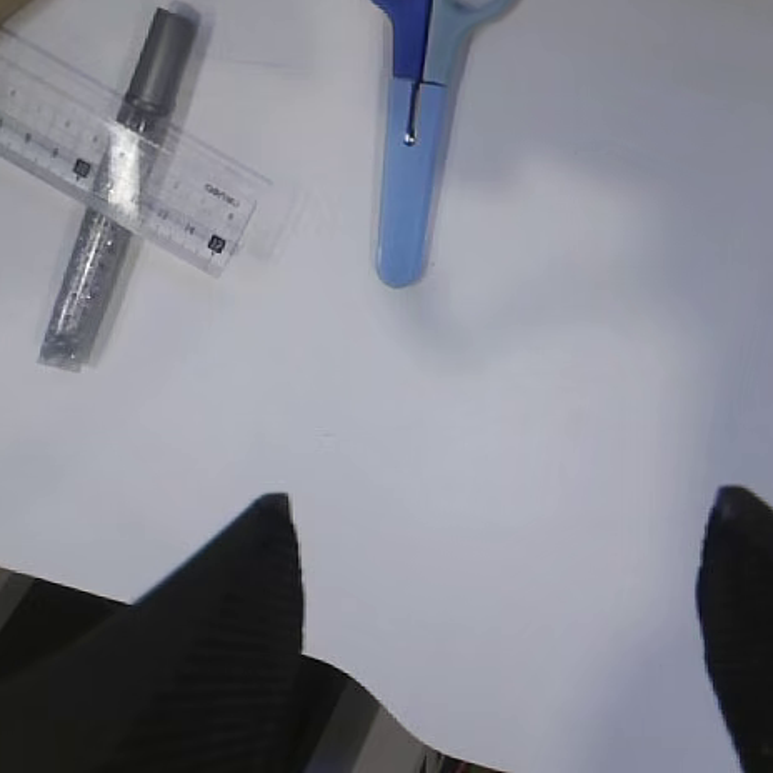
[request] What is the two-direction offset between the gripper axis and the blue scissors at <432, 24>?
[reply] 17 mm to the left, 57 mm up
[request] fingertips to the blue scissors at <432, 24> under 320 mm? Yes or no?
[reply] yes
